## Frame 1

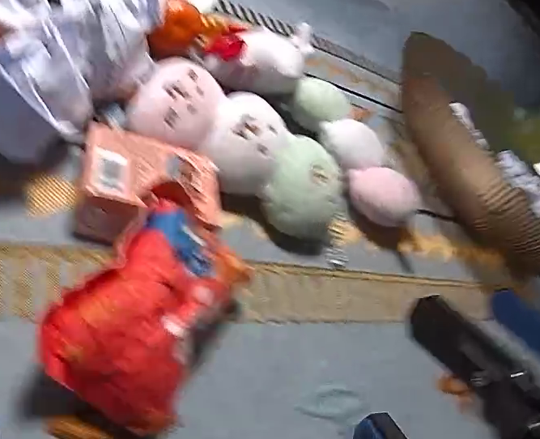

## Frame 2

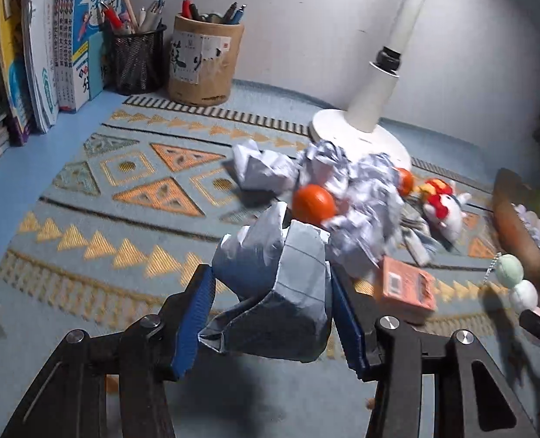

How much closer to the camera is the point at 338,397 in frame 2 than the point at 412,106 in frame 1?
19.9 cm.
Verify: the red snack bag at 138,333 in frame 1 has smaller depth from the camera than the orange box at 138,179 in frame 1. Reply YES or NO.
YES.
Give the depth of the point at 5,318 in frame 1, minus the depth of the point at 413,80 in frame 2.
-23.0 cm.
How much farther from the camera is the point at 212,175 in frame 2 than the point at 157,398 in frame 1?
12.3 cm.
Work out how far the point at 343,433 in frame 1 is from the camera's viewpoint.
Approximately 19.1 cm.
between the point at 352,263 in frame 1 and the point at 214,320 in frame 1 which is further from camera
The point at 352,263 in frame 1.
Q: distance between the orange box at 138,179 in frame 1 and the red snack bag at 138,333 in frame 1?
Approximately 7.1 cm.
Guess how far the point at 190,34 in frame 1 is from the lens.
Approximately 28.0 cm.
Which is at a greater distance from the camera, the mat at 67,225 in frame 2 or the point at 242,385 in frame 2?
The mat at 67,225 in frame 2.
